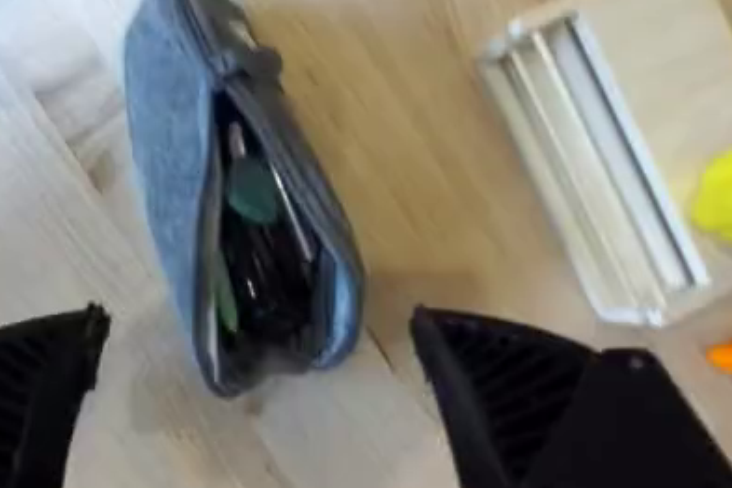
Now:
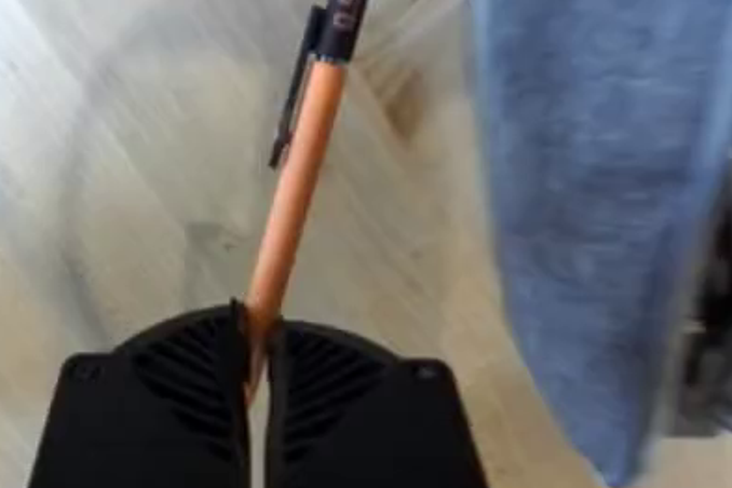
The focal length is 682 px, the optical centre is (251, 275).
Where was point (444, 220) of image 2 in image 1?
[130, 245]
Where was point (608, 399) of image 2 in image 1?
[183, 315]
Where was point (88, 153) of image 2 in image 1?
out of view
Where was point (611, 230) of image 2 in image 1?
[172, 207]
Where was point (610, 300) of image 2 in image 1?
[175, 249]
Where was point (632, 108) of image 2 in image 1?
[176, 139]
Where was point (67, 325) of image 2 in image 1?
out of view
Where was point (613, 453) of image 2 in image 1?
[192, 354]
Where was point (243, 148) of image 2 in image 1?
out of view
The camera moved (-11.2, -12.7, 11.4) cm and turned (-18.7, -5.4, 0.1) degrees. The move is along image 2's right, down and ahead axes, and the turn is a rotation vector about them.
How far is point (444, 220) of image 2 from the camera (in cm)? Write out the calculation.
Same point in image 1: (130, 245)
Lens distortion: small
Without the rotation = (130, 245) rotated by (18.7, 5.4, -0.1) degrees = (190, 12)
Parallax in x = 190 - 444 = -254 px
Pixels from centre = 190 - 251 = -61 px
Depth = (focal length * move right - pixels from centre * move ahead) / parallax = (682 * (-11.2) - (-61) * 11.4) / (-254) = (-7638.4 - (-695.4)) / (-254) = -6943 / (-254) = 27.3 cm
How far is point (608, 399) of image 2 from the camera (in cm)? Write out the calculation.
Same point in image 1: (183, 315)
Lens distortion: small
Without the rotation = (183, 315) rotated by (18.7, 5.4, -0.1) degrees = (247, 88)
Parallax in x = 247 - 608 = -361 px
Pixels from centre = 247 - 251 = -4 px
Depth = (focal length * move right - pixels from centre * move ahead) / parallax = (682 * (-11.2) - (-4) * 11.4) / (-361) = (-7638.4 - (-45.6)) / (-361) = -7592.8 / (-361) = 21.0 cm
